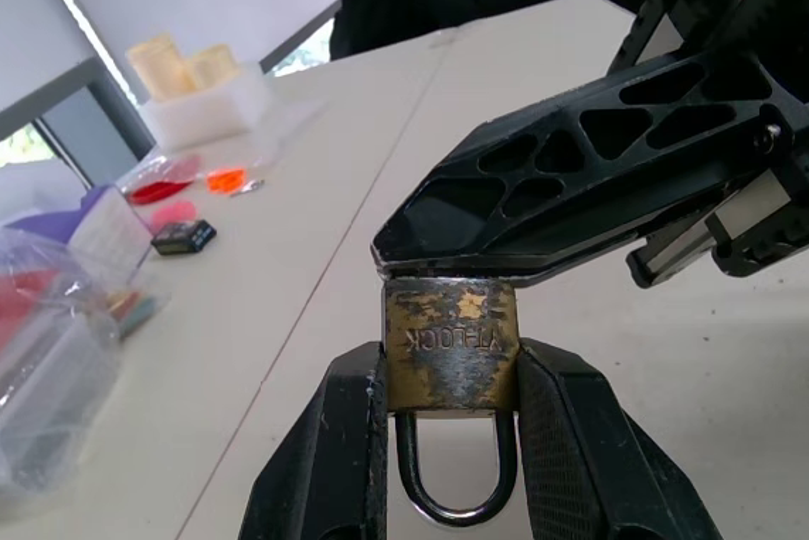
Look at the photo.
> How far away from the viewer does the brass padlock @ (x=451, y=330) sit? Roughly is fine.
10 centimetres
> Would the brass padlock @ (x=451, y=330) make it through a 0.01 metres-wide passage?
nope
